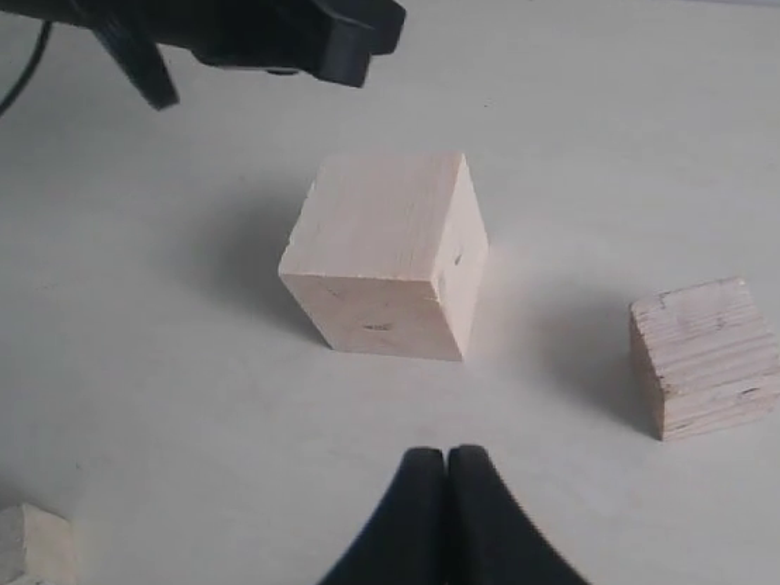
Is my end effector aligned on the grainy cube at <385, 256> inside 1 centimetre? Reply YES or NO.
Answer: NO.
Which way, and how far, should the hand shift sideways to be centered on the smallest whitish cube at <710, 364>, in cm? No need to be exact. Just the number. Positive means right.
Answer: 12
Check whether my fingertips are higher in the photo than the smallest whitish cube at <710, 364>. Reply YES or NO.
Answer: NO.
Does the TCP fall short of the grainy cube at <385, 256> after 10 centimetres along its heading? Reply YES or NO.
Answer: YES.
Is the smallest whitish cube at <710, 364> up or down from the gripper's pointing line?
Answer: down
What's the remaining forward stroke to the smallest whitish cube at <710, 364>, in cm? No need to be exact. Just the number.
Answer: 17
